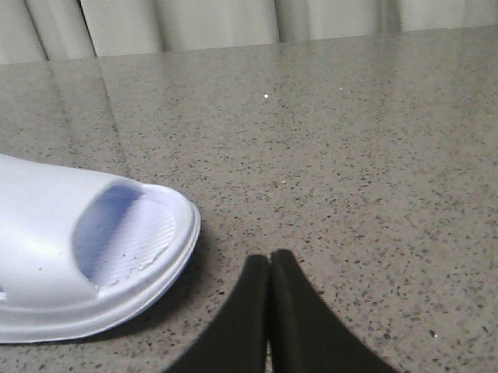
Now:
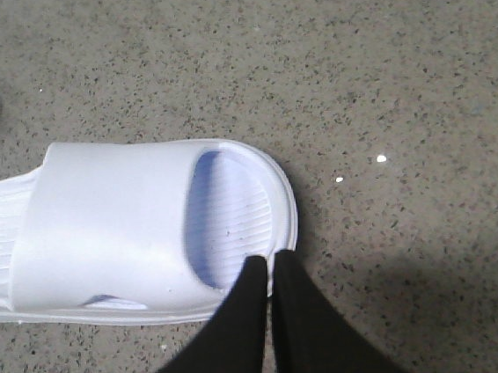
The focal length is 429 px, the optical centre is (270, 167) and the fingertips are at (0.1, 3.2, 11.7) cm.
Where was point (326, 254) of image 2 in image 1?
[220, 292]
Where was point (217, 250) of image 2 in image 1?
[107, 268]
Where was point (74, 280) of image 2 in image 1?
out of view
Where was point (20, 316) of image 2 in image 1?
out of view
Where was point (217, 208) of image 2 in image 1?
[121, 239]
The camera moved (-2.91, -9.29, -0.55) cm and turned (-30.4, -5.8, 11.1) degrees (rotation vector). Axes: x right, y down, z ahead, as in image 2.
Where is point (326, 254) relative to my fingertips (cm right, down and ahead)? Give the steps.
In image 1: (220, 292)
Lens distortion: small
Corrected for the turn = (220, 292) rotated by (30.4, 5.8, -11.1) degrees = (267, 63)
Shift in y = 63 - 254 = -191 px
Pixels from centre = 63 - 167 = -104 px
Depth = (focal length * move down - pixels from centre * move ahead) / shift = (429 * (-9.29) - (-104) * (-0.55)) / (-191) = (-3985.41 - 57.2) / (-191) = -4042.61 / (-191) = 21.2 cm
Right of the camera = (x - centre x) * depth / focal length = (326 - 270) * 21.2 / 429 = 2.8 cm
Down from the camera = (y - centre y) * depth / focal length = (254 - 167) * 21.2 / 429 = 4.3 cm
Offset = (right, down, depth) - fingertips = (2.8, 4.3, 21.2) - (0.1, 3.2, 11.7) = (2.7, 1.1, 9.5) cm
Between the fingers? no
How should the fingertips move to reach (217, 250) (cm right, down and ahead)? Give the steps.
In image 1: (107, 268)
Lens distortion: small
Corrected for the turn = (107, 268) rotated by (30.4, 5.8, -11.1) degrees = (155, 62)
Shift in y = 62 - 250 = -188 px
Pixels from centre = 62 - 167 = -105 px
Depth = (focal length * move down - pixels from centre * move ahead) / shift = (429 * (-9.29) - (-105) * (-0.55)) / (-188) = (-3985.41 - 57.75) / (-188) = -4043.16 / (-188) = 21.5 cm
Right of the camera = (x - centre x) * depth / focal length = (217 - 270) * 21.5 / 429 = -2.7 cm
Down from the camera = (y - centre y) * depth / focal length = (250 - 167) * 21.5 / 429 = 4.2 cm
Offset = (right, down, depth) - fingertips = (-2.7, 4.2, 21.5) - (0.1, 3.2, 11.7) = (-2.8, 1.0, 9.8) cm
Between the fingers? no
